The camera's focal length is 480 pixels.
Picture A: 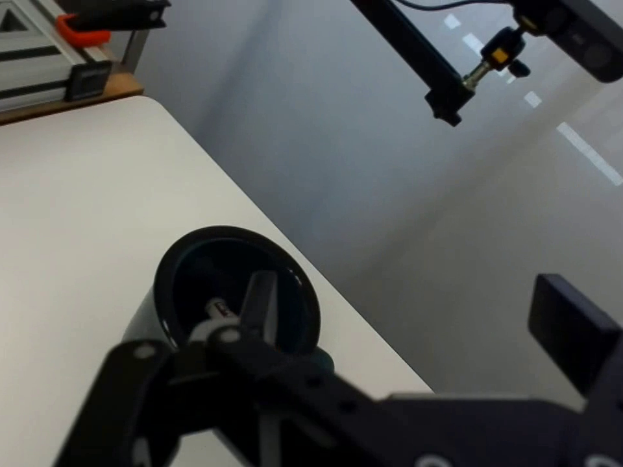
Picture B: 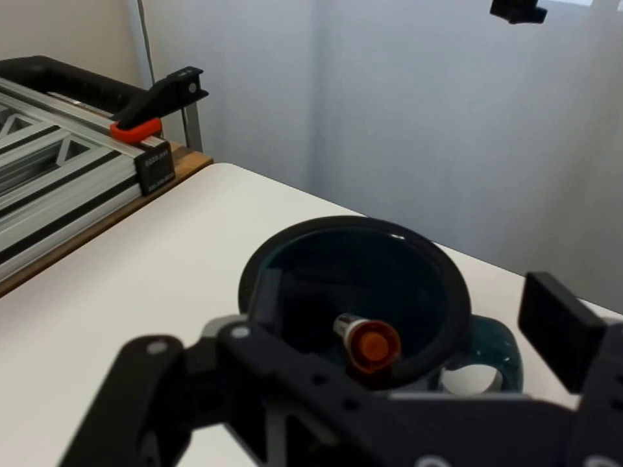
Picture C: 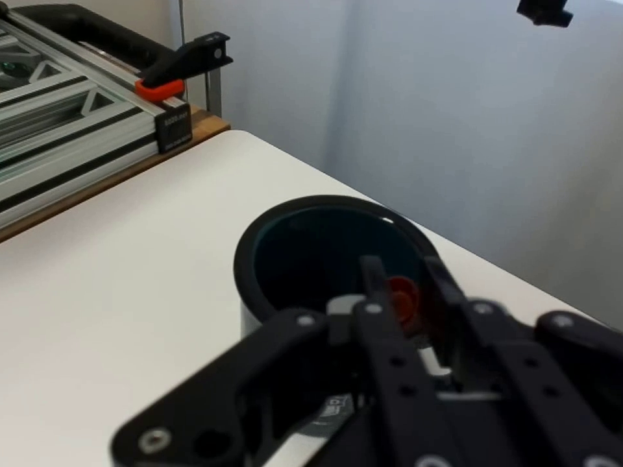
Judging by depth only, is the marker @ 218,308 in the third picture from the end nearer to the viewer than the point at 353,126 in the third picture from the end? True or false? True
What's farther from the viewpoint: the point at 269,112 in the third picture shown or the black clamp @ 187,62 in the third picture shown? point at 269,112 in the third picture shown
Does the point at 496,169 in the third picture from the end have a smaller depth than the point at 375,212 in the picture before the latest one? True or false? True
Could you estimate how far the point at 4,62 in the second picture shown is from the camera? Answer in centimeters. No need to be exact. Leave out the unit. 53
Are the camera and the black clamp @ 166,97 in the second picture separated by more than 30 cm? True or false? True
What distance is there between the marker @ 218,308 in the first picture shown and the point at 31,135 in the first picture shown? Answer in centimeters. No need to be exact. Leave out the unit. 21
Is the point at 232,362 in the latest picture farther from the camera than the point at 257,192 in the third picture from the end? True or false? False
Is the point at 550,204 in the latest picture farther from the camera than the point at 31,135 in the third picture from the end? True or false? True
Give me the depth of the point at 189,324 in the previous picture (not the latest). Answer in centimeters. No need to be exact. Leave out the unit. 31
